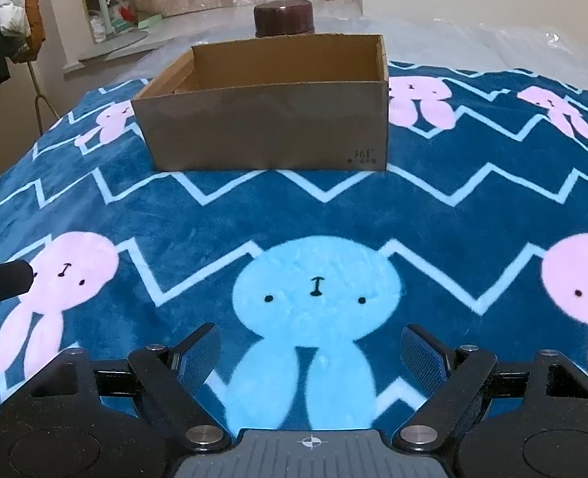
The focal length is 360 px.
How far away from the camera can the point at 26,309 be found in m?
0.34

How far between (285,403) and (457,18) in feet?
4.91

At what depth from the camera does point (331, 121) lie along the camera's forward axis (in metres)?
0.42

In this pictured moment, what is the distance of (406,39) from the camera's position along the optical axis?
0.92 metres

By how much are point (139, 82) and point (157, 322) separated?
2.522 ft

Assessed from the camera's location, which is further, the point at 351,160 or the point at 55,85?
the point at 55,85

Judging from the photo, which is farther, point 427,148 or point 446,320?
point 427,148

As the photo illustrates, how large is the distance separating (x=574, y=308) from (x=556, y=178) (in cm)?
22.4

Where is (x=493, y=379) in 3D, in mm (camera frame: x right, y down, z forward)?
(51, 36, 79)

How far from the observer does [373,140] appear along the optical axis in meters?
0.43

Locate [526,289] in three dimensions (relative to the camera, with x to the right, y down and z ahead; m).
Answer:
(0.222, 0.048, 0.296)

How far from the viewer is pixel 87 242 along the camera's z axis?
16.23 inches

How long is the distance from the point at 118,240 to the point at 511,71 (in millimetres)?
864

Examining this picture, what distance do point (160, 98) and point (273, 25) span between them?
27.7cm

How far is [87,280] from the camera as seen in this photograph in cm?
36.5

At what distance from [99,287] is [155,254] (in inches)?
2.98

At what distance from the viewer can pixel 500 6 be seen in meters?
1.07

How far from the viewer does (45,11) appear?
1226mm

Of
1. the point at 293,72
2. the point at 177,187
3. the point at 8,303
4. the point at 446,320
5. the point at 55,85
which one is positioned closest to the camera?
the point at 446,320

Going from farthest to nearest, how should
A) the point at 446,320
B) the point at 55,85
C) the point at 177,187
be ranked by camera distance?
the point at 55,85 → the point at 177,187 → the point at 446,320

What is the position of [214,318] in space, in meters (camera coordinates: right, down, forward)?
(-0.073, 0.072, 0.323)

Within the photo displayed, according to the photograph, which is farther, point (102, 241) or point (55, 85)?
point (55, 85)

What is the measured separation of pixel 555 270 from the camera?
11.82 inches
